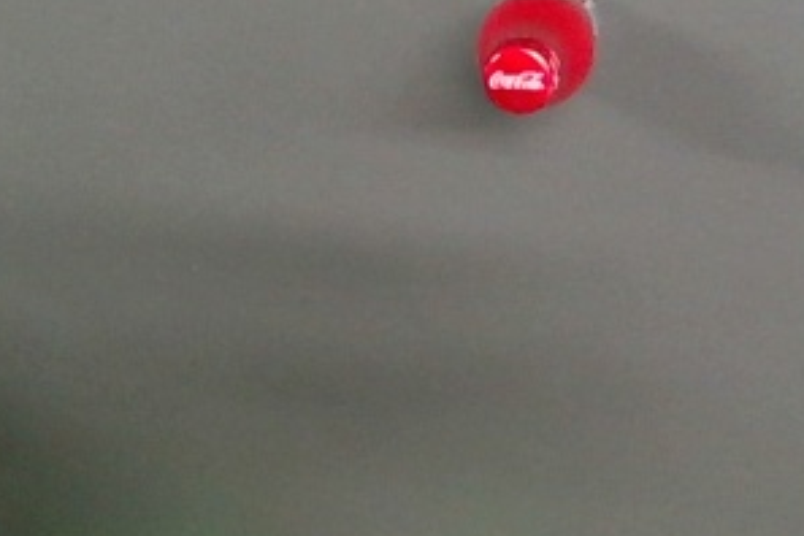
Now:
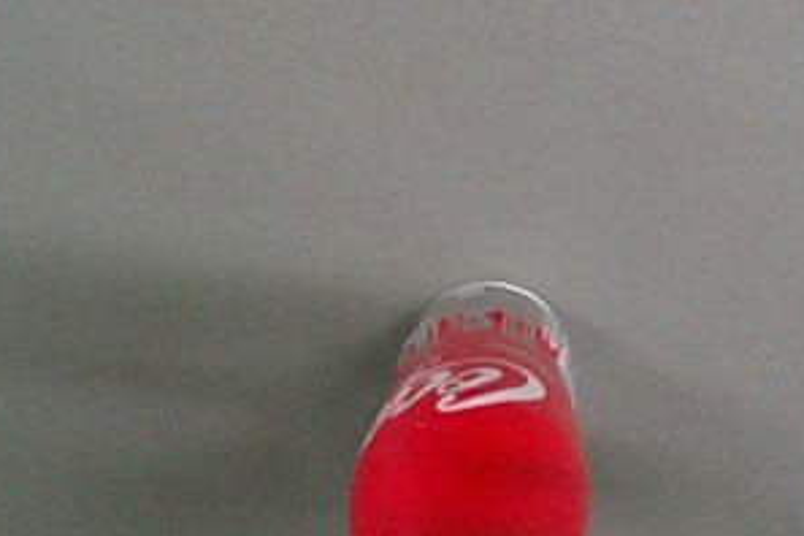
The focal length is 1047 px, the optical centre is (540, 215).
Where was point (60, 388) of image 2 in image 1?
[303, 61]
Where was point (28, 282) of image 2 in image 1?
[281, 1]
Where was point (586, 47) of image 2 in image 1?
out of view
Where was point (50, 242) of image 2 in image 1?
out of view
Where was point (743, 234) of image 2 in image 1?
out of view
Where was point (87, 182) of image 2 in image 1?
out of view
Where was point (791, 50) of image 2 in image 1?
out of view
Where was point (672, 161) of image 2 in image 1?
out of view
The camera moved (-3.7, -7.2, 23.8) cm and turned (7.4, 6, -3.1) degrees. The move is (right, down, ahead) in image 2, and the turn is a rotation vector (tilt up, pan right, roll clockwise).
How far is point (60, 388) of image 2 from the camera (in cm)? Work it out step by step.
In image 1: (303, 61)
Lens distortion: small
Without the rotation = (303, 61) rotated by (-7.4, -6, 3.1) degrees = (193, 179)
Disparity in y = 179 − 388 = -209 px
Pixels from centre = 179 − 215 = -36 px
Depth = (focal length × move down − pixels from centre × move ahead) ÷ disparity = (1047 × (-7.2) − (-36) × 23.8) ÷ (-209) = (-7538.4 − (-856.8)) ÷ (-209) = -6681.6 ÷ (-209) = 32.0 cm
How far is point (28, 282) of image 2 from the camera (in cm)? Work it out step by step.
In image 1: (281, 1)
Lens distortion: small
Without the rotation = (281, 1) rotated by (-7.4, -6, 3.1) degrees = (176, 118)
Disparity in y = 118 − 282 = -164 px
Pixels from centre = 118 − 215 = -97 px
Depth = (focal length × move down − pixels from centre × move ahead) ÷ disparity = (1047 × (-7.2) − (-97) × 23.8) ÷ (-164) = (-7538.4 − (-2308.6)) ÷ (-164) = -5229.8 ÷ (-164) = 31.9 cm
